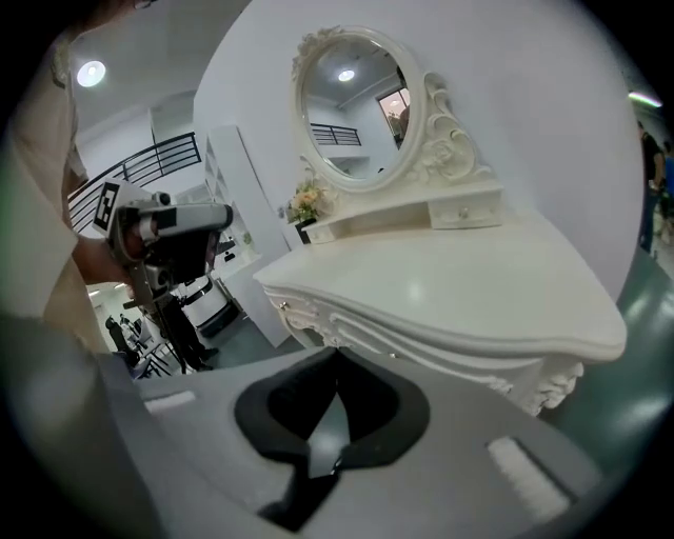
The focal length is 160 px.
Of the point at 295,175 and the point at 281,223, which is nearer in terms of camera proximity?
the point at 295,175

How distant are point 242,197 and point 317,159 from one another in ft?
2.709

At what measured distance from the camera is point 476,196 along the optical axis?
26.0 centimetres

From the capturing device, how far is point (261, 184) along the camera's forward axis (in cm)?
116.6

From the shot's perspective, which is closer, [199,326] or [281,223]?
[281,223]

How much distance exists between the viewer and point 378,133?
44.6 centimetres

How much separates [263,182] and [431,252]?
51.74 inches

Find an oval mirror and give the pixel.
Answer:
[353, 105]

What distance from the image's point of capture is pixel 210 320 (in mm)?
1889

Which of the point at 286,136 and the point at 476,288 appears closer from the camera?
the point at 476,288

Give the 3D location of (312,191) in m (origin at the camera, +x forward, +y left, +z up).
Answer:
(0.687, 0.120, 0.359)

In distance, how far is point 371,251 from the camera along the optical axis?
16.78 inches

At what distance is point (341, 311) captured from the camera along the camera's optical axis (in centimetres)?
29.5

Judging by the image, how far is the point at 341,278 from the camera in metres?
0.350

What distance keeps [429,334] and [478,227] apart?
0.313 m

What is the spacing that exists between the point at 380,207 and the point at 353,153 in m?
0.310

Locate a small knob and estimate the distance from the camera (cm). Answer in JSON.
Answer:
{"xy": [282, 304], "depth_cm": 53.8}

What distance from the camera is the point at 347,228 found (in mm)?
685

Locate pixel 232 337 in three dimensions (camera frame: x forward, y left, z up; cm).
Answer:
(172.2, 135.8, -88.1)
